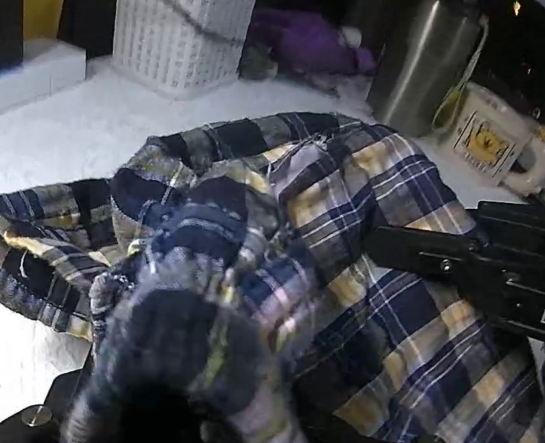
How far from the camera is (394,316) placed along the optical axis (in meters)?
0.173

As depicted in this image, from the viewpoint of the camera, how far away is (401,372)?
6.52 inches

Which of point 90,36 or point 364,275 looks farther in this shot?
point 90,36

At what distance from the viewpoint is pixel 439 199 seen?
18.3 centimetres

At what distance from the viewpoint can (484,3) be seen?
1.123 meters

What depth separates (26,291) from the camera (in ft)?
0.387

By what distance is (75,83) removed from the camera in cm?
28.8

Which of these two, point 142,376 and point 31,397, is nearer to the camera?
point 142,376

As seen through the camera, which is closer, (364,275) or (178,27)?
(364,275)

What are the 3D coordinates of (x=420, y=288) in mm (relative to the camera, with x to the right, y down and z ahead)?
(71, 30, 178)

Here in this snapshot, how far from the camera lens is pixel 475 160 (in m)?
0.398

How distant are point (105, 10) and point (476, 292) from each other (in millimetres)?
346

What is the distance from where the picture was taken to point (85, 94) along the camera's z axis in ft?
0.924

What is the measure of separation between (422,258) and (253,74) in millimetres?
282

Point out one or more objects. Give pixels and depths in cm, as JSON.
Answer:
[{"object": "pants", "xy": [361, 277], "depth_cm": 18.0}]

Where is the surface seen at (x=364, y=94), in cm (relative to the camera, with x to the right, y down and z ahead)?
(11.1, -14.4, 43.8)
